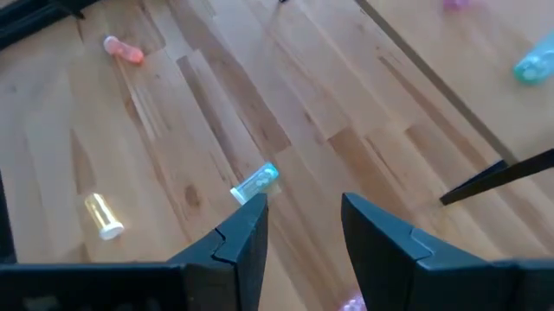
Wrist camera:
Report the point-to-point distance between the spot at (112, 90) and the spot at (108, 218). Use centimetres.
21.3 cm

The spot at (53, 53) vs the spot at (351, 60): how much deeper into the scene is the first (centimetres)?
7.6 cm

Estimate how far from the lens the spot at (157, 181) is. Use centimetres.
39.3 cm

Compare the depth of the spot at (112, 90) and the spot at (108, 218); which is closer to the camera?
the spot at (108, 218)

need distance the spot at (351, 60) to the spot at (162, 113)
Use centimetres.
29.7 cm

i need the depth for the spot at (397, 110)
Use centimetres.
38.7 cm

